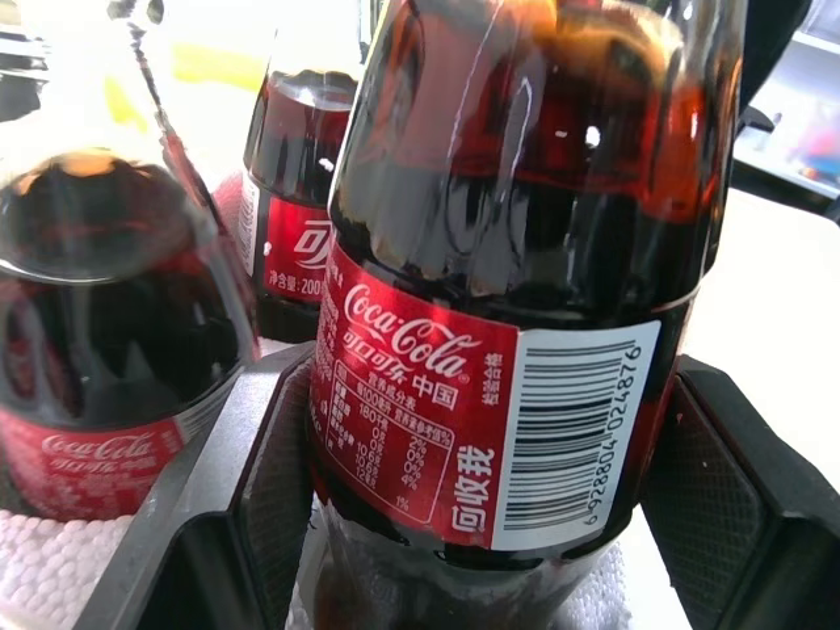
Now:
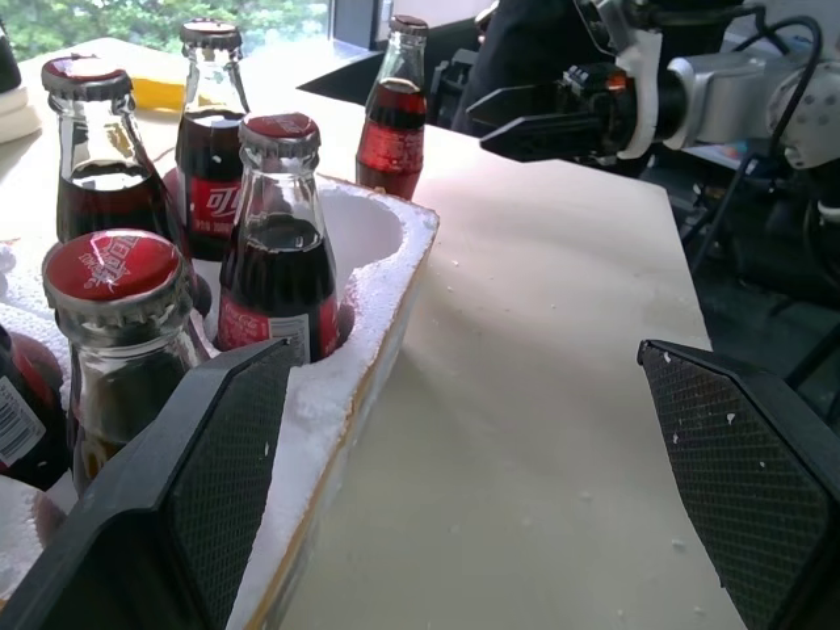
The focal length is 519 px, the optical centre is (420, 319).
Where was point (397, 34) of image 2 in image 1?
out of view
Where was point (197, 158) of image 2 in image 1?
[288, 159]
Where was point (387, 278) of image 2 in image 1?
hidden
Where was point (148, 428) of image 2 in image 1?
on the gripper
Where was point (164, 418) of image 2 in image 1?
on the gripper
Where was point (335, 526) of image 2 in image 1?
out of view
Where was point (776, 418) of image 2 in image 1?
on the gripper
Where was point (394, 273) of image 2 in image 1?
hidden
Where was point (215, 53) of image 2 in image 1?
out of view
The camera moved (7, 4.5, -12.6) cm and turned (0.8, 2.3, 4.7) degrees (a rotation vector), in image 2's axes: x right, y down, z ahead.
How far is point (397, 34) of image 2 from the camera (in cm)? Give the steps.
Match in image 1: out of view, so can't triangulate
Depth by eye ≈ 36.2 cm
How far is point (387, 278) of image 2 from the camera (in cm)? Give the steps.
Match in image 1: hidden, so can't triangulate
Depth by eye ≈ 25.3 cm
